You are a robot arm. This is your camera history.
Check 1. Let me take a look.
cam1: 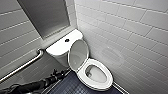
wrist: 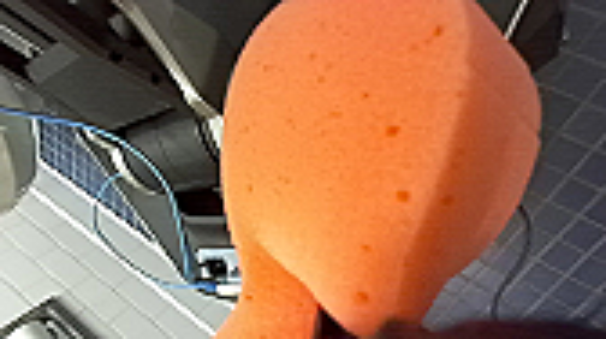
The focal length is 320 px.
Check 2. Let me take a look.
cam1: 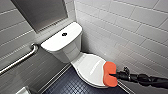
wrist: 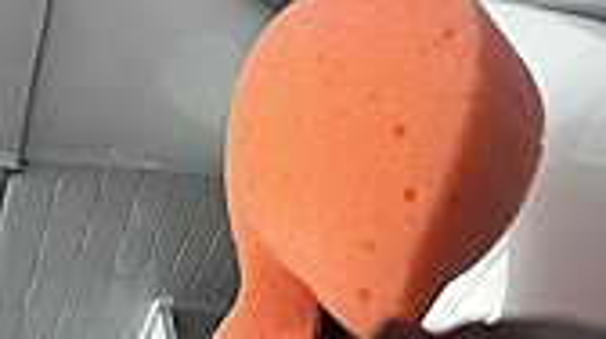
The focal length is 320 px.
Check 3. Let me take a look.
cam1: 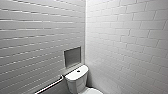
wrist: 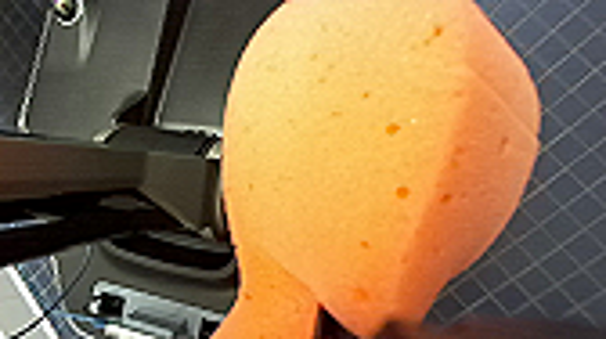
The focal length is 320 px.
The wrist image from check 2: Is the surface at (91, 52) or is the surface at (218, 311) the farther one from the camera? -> I think the surface at (218, 311).
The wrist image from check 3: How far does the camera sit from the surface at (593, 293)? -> It's 0.604 metres away.
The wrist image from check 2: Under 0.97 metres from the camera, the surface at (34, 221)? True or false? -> True
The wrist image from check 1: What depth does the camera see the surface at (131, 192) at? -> It's roughly 0.501 metres from the lens.
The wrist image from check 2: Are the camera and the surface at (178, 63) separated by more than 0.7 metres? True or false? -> False
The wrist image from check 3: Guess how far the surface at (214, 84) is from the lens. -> Estimated at 0.505 metres.
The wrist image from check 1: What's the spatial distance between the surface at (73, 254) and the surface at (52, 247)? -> Roughly 0.072 metres in a straight line.
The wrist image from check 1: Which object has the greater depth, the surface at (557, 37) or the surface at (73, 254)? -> The surface at (73, 254).
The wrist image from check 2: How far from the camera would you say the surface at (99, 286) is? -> It's roughly 0.811 metres from the lens.
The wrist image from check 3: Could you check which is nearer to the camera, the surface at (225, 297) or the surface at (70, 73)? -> The surface at (225, 297) sits closer.
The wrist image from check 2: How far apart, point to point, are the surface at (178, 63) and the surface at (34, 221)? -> That's roughly 0.506 metres.
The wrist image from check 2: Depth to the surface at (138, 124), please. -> Maybe 0.521 metres.
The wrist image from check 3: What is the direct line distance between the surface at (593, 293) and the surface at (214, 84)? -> Roughly 0.807 metres in a straight line.
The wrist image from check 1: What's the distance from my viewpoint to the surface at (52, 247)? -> 1.015 metres, roughly.
